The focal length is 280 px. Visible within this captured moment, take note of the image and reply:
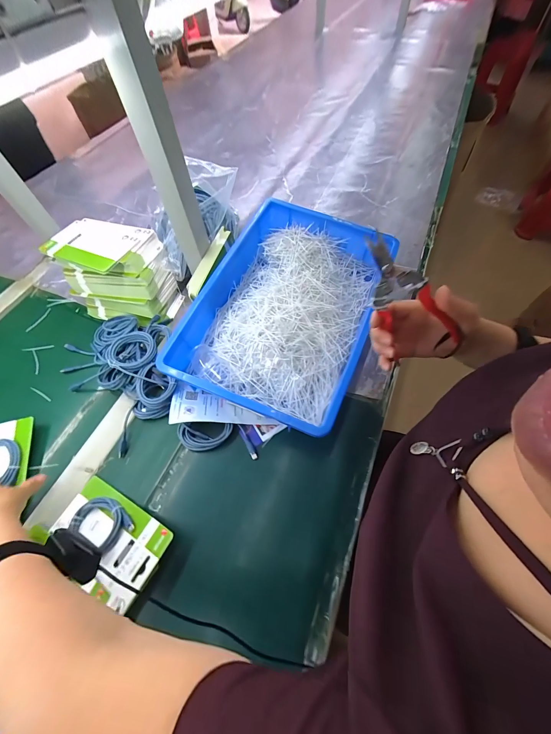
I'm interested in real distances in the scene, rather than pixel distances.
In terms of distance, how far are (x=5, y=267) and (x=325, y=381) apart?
0.853 metres

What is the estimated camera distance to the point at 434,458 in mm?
272

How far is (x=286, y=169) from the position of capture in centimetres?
89.6

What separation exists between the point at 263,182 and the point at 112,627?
0.995 m

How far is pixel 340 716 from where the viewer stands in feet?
0.426

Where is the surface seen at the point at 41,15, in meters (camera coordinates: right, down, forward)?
(-0.222, -0.334, 0.265)

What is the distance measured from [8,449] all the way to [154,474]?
0.253 metres

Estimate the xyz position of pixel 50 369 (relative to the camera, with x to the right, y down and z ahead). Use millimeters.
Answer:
(-451, 5, 559)

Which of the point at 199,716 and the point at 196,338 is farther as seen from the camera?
the point at 196,338

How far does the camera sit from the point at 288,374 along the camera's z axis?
480 mm

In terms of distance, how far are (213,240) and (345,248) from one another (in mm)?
273

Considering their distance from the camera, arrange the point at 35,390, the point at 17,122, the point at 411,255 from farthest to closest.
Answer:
the point at 17,122
the point at 411,255
the point at 35,390

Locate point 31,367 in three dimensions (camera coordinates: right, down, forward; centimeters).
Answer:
(-49.7, 0.1, 56.9)

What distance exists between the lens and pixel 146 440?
0.469 meters

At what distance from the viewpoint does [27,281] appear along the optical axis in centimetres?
68.1

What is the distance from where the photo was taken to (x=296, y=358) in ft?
1.581

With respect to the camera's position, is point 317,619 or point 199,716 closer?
point 199,716

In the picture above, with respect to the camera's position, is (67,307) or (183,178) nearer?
(183,178)

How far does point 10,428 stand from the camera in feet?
1.568

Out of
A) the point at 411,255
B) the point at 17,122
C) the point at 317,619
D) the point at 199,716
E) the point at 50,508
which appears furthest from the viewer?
the point at 17,122

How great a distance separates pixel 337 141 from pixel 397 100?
1.361 feet

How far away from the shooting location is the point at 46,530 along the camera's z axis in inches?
16.14

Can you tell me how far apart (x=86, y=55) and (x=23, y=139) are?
5.537ft
